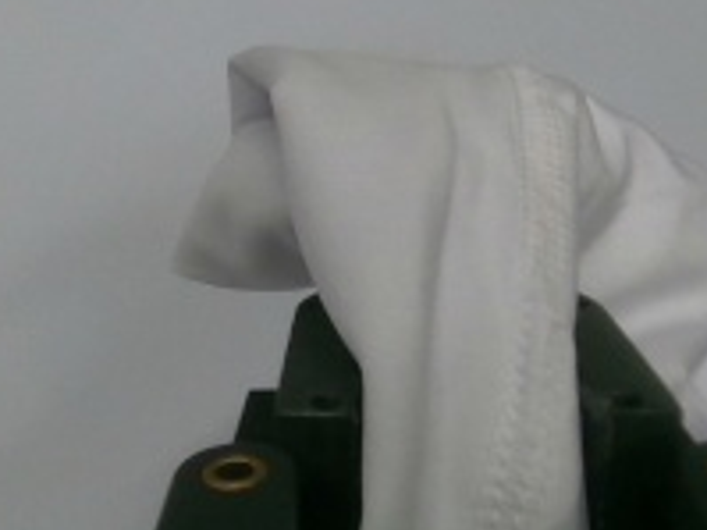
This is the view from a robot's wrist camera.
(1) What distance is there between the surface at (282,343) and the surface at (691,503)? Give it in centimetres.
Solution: 11.2
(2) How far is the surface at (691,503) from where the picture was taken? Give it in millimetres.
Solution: 63
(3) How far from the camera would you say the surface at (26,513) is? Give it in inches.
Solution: 5.7
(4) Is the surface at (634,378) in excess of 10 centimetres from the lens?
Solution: No.
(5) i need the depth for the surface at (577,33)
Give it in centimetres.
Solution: 23.0
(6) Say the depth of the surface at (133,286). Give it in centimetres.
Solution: 17.4
